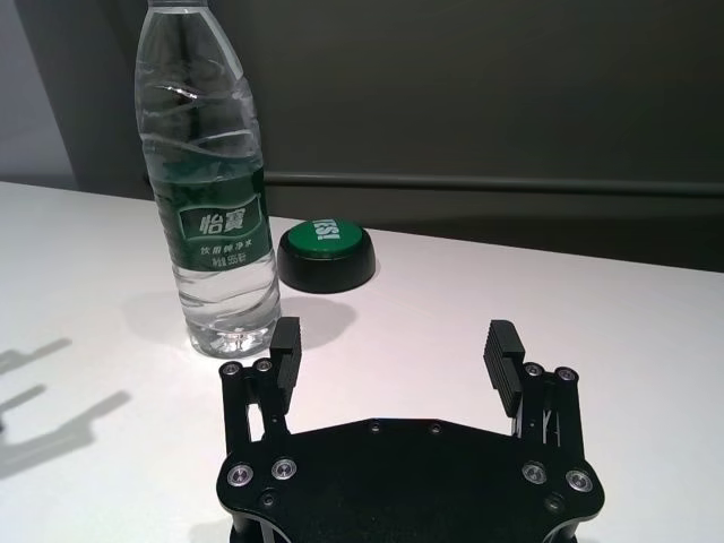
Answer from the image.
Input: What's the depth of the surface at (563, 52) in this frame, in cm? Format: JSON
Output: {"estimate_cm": 74.1}
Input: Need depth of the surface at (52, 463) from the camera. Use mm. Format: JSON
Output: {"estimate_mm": 220}
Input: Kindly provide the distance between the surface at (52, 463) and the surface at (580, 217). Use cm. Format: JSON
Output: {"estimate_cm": 91.5}
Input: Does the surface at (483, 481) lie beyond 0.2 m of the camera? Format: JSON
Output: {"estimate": false}
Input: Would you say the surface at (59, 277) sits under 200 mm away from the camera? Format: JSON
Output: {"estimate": false}
